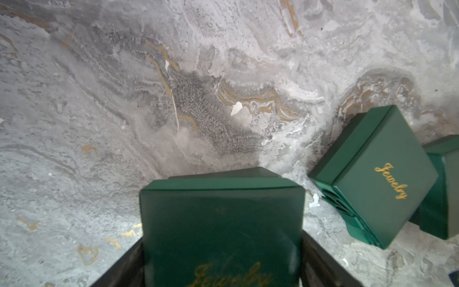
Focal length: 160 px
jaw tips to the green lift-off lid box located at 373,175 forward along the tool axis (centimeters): 4.2
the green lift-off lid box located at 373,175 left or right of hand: right
